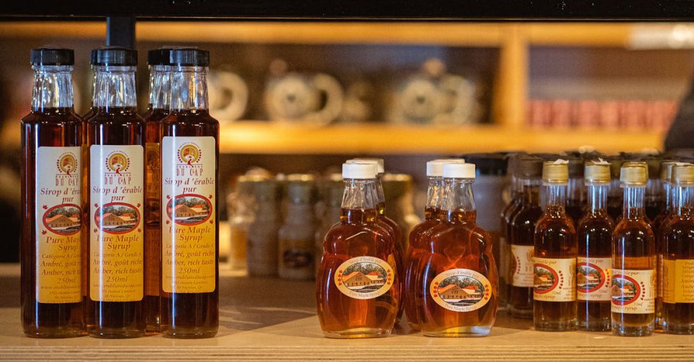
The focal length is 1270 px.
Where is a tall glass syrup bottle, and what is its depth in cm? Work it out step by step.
Pixel: (189, 202)
Endpoints: (189, 50), (189, 337)
Size in pixels = 337 - 50 = 287 px
Actual size ~ 23.5 cm
Distance from the camera = focal length * actual size / size in pixels = 1270 * 23.5 / 287 = 104.0 cm
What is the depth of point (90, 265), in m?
1.04
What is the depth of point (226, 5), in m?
1.10
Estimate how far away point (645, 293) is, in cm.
104.9
